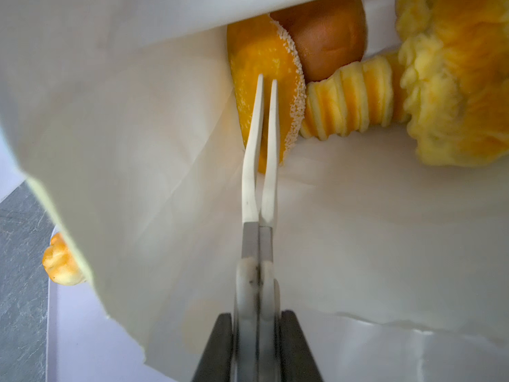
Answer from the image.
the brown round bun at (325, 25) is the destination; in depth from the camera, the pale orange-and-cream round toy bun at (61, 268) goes closer
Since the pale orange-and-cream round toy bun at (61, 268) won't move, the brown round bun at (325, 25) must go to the left in the image to meet it.
